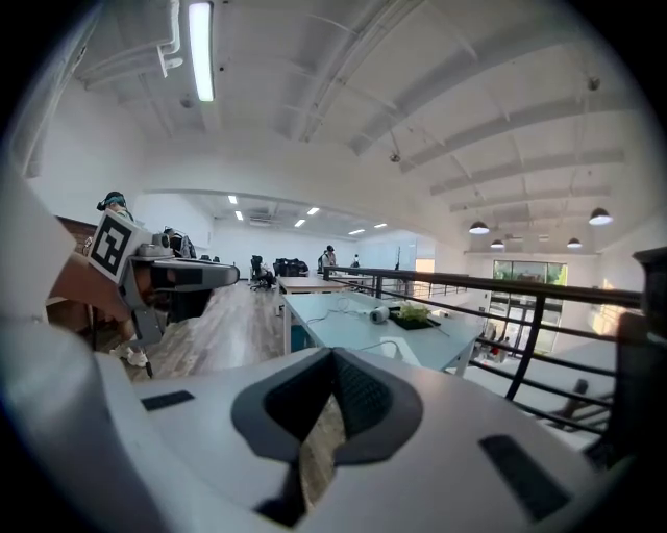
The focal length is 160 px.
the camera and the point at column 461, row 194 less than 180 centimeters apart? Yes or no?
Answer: no
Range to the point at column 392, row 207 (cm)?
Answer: roughly 363.9 centimeters
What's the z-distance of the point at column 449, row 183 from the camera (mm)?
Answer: roughly 3674 millimeters
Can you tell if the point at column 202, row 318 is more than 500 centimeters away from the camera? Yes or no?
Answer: no
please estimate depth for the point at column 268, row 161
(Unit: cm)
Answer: roughly 231.5 centimeters
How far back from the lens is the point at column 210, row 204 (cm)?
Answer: roughly 452.1 centimeters
